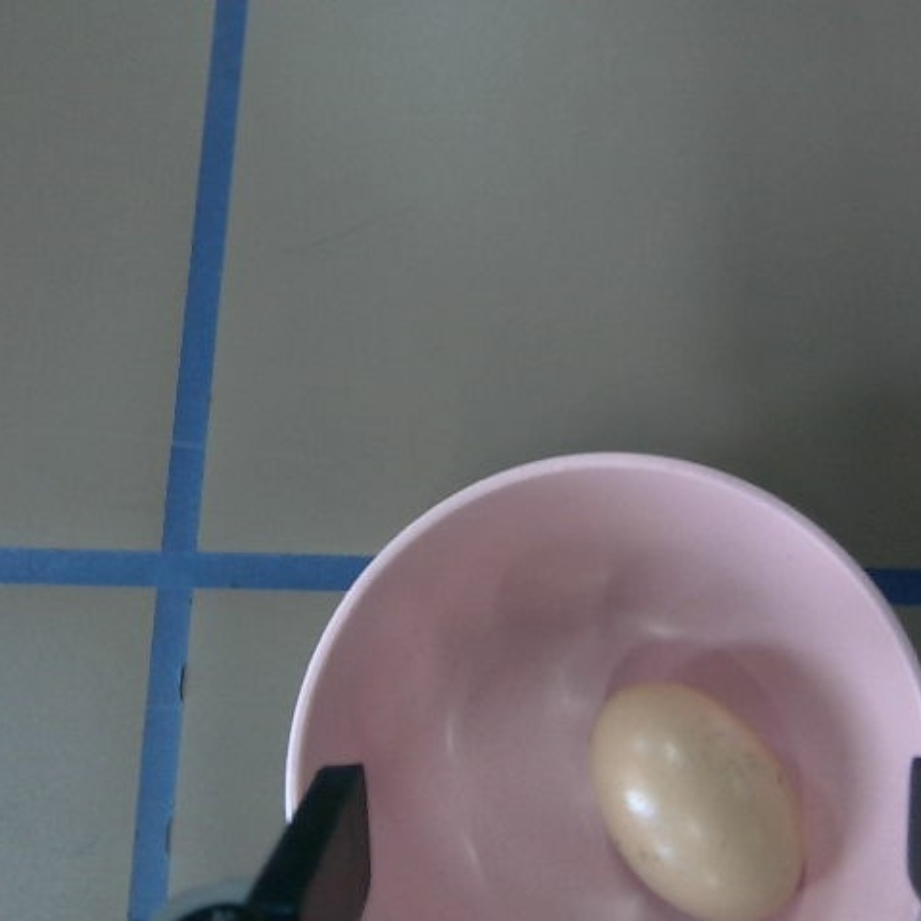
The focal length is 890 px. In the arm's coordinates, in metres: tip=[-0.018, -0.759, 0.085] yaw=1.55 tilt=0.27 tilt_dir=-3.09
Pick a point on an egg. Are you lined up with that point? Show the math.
Egg: pixel (695, 797)
Spot straight below the gripper: (619, 741)
Error right in the picture ~ 0.016 m
Error up in the picture ~ -0.012 m
Picture right, in the arm's axes = (cos(yaw), sin(yaw)) = (cos(1.55), sin(1.55)) = (0.021, 1.000)
Picture up, in the arm's axes = (-sin(yaw), cos(yaw)) = (-1.000, 0.021)
Move = error right * picture right + error up * picture up = 0.016 * (0.021, 1.000) + (-0.012) * (-1.000, 0.021) = (0.012, 0.016) m
Goal = tip + move = (-0.018, -0.759) + (0.012, 0.016) = (-0.006, -0.743) m
Distance to move = sqrt(0.012**2 + 0.016**2) = 0.02000 m
Lined up (within 0.02 m)? 0.02000 >= 0.02, so no
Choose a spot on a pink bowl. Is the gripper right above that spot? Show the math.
Pink bowl: pixel (580, 576)
Spot straight below the gripper: (619, 741)
Error right in the picture ~ -0.009 m
Error up in the picture ~ 0.039 m
Picture right, in the arm's axes = (cos(yaw), sin(yaw)) = (cos(1.55), sin(1.55)) = (0.021, 1.000)
Picture up, in the arm's axes = (-sin(yaw), cos(yaw)) = (-1.000, 0.021)
Move = error right * picture right + error up * picture up = -0.009 * (0.021, 1.000) + 0.039 * (-1.000, 0.021) = (-0.039, -0.008) m
Goal = tip + move = (-0.018, -0.759) + (-0.039, -0.008) = (-0.057, -0.767) m
Distance to move = sqrt((-0.039)**2 + (-0.008)**2) = 0.040 m
Lined up (within 0.02 m)? 0.040 >= 0.02, so no
